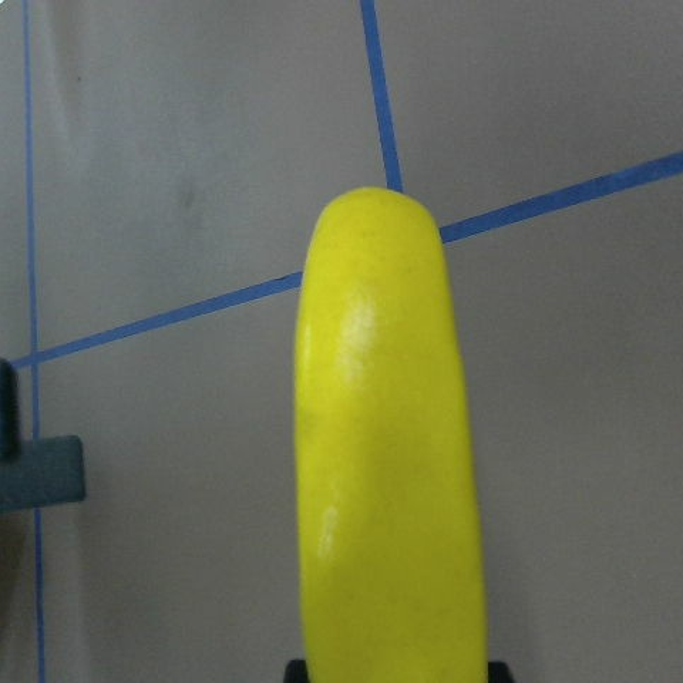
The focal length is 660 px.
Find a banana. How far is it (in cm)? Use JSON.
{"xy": [386, 484], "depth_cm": 10.9}
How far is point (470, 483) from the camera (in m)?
0.115
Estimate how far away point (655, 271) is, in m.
0.309
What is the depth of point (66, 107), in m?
0.615
